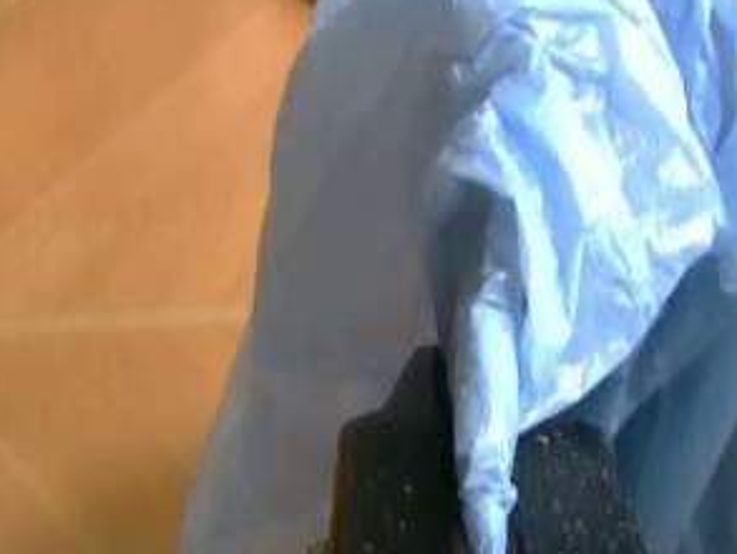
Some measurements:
[request] Order the spot at pixel (506, 56) and the spot at pixel (245, 250) by distance to the camera: which is closest?
[reply] spot at pixel (506, 56)
[request] From where this photo was taken, how far away is the spot at pixel (127, 537) (inches)? Just the number.
[reply] 17.3
[request] Please report the distance between the lens and the spot at pixel (509, 522). [inches] Just the number.
[reply] 3.9
[request] Estimate depth: the spot at pixel (489, 509). [inches] Just the number.
[reply] 3.8
[request] For this image, determine the depth of the spot at pixel (685, 144). [inches] Just the number.
[reply] 4.8
[request] Now find how far the spot at pixel (506, 56) is from the spot at pixel (406, 195). [inches] Just the number.
[reply] 0.9
[request] Give me the range from the camera to the spot at pixel (406, 195). [inches] Just the number.
[reply] 5.1
